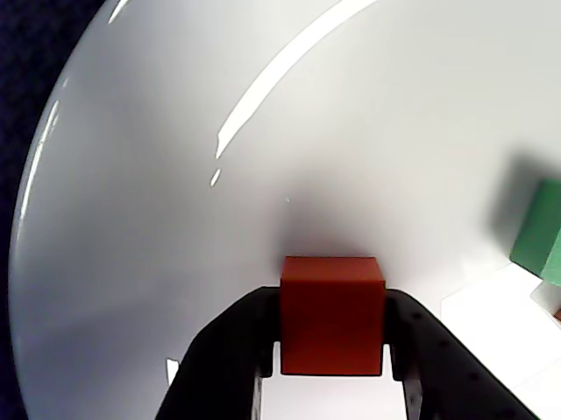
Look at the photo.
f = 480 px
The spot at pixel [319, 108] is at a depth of 0.10 m.
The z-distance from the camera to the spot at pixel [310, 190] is 0.11 m.
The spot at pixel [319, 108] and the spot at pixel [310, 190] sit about 0.02 m from each other.
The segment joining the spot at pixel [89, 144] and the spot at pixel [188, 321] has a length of 0.05 m.
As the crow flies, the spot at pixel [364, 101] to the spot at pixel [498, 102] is 0.03 m.
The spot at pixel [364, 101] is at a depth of 0.10 m.
